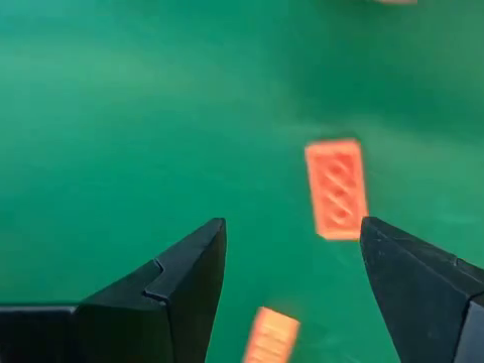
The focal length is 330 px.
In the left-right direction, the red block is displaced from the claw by 3.6 centimetres right.
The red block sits 23.6 centimetres from the camera.
